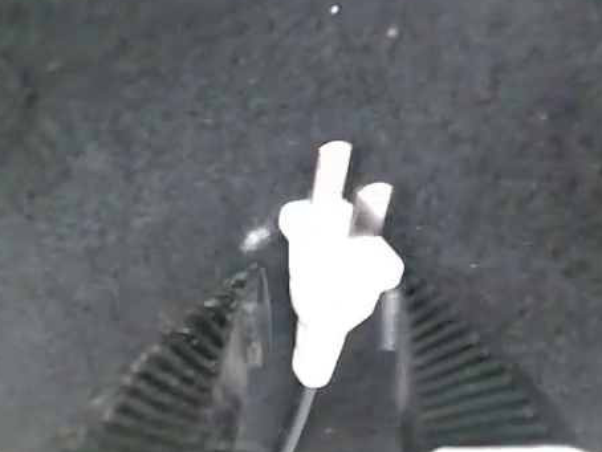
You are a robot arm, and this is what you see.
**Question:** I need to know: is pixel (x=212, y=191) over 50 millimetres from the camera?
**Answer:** Yes.

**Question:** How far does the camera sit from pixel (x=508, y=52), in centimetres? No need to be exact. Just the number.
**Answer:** 10

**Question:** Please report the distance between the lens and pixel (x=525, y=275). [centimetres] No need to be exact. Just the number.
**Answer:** 12

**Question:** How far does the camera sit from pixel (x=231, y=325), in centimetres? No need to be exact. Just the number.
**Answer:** 11

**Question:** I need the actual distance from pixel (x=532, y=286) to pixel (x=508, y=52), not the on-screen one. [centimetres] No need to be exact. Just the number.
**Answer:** 5

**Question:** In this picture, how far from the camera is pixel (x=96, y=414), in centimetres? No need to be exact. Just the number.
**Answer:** 9

